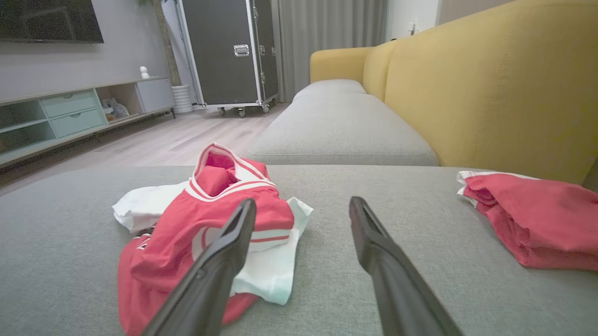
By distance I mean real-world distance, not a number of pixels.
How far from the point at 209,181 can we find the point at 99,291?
0.154m

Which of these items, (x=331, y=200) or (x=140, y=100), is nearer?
(x=331, y=200)

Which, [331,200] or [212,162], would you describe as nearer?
[331,200]

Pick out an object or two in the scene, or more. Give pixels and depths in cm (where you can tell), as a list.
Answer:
- mustard-yellow backrest (490, 93): 48.5 cm
- black wheeled flight case (219, 70): 250.9 cm
- dark television (46, 20)

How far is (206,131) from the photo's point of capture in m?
2.255

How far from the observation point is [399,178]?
390mm

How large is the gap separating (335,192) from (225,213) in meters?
0.181

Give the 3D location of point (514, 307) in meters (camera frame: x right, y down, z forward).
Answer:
(0.179, 0.100, 0.183)

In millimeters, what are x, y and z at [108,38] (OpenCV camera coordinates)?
(-2010, -1562, 2313)

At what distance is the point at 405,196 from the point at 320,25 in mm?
3568

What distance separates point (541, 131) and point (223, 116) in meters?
2.865

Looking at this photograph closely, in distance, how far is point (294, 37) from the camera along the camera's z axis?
3219mm

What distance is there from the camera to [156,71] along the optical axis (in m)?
2.978

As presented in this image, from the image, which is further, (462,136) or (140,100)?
(140,100)

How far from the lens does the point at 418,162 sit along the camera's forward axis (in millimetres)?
618

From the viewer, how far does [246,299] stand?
0.621ft

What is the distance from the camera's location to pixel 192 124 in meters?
2.543

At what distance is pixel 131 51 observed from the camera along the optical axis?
259.4cm
